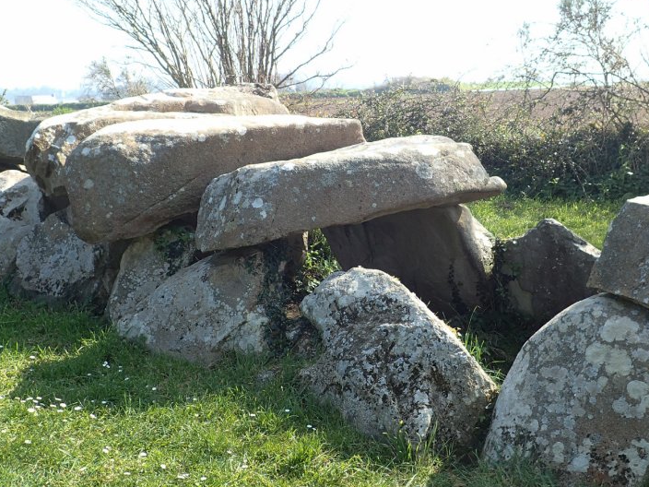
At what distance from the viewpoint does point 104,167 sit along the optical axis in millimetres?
6070

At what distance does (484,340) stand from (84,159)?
3.42 meters

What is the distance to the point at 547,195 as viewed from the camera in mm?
10458

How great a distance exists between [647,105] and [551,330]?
7154 millimetres

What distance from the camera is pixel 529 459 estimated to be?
4.04 meters

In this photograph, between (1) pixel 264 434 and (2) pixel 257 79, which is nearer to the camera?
(1) pixel 264 434

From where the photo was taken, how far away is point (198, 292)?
234 inches

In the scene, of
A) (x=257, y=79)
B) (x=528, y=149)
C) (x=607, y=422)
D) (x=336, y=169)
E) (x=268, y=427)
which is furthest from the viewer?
(x=257, y=79)

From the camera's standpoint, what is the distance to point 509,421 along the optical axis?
419cm

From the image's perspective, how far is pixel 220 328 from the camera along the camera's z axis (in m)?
5.76

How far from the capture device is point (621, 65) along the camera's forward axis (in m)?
10.2

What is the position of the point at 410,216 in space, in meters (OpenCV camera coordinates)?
(0.76, -0.24, 6.72)

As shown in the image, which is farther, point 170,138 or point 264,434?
point 170,138

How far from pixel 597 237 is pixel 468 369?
14.3 feet

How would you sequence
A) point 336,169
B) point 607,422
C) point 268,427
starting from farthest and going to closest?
point 336,169 > point 268,427 > point 607,422

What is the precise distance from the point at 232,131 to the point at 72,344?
213 cm

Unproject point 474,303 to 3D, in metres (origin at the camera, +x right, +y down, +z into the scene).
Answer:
(1.26, 0.51, 6.40)

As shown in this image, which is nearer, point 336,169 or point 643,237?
point 643,237

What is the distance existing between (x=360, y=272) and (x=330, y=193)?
0.78m

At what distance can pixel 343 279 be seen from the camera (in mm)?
5232

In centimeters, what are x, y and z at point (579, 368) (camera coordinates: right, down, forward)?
(138, 68, 408)

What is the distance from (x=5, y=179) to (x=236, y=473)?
5716 mm

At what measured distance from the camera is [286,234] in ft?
18.6
